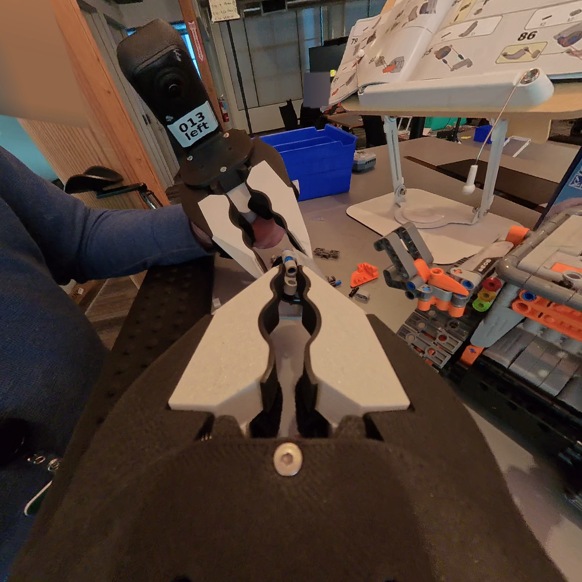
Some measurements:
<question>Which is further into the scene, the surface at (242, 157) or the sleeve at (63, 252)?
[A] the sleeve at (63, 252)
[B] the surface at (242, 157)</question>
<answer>[A] the sleeve at (63, 252)</answer>
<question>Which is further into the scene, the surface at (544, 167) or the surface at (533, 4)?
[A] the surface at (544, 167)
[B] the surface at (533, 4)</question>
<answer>[A] the surface at (544, 167)</answer>
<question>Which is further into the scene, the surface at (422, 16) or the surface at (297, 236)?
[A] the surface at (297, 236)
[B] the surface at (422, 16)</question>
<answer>[B] the surface at (422, 16)</answer>
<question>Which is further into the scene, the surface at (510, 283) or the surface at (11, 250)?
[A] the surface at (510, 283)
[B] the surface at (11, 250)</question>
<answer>[B] the surface at (11, 250)</answer>
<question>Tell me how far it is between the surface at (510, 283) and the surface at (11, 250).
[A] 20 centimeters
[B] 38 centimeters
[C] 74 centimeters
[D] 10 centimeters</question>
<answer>[B] 38 centimeters</answer>
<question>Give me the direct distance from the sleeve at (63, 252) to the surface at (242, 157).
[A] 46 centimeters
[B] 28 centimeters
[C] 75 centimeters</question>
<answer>[B] 28 centimeters</answer>
